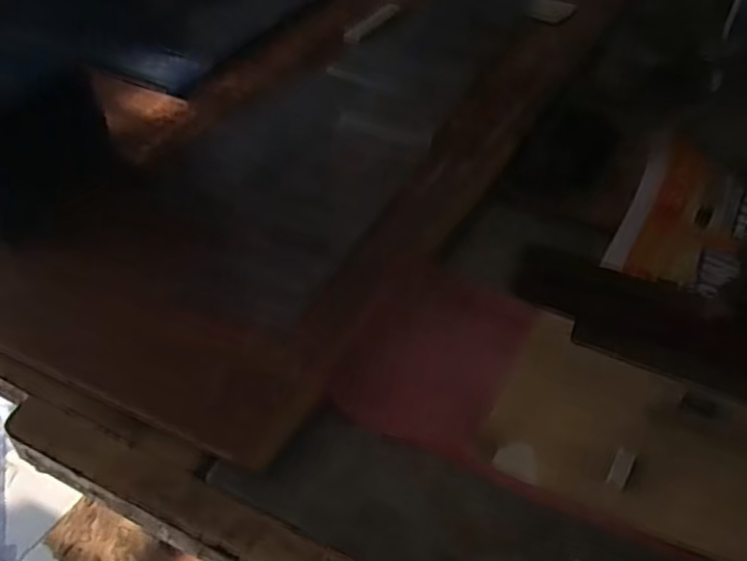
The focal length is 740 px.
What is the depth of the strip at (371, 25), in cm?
94.3
